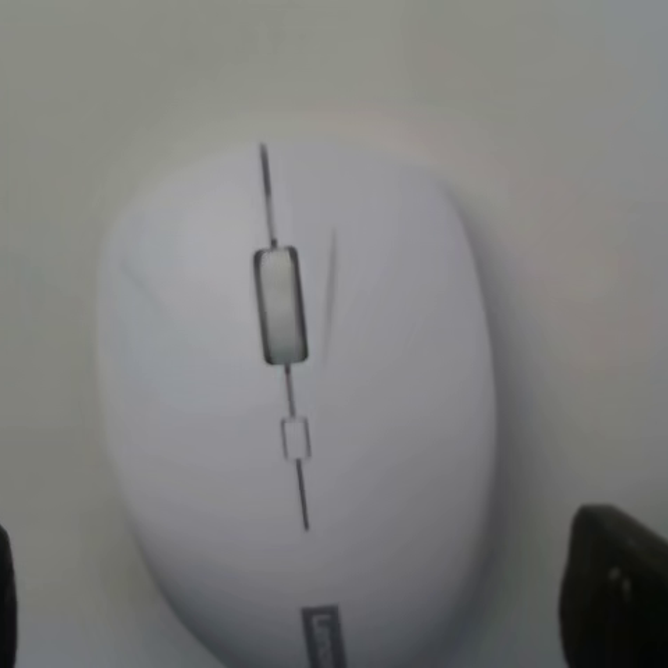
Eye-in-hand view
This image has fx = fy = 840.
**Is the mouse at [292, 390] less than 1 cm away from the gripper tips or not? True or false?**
False.

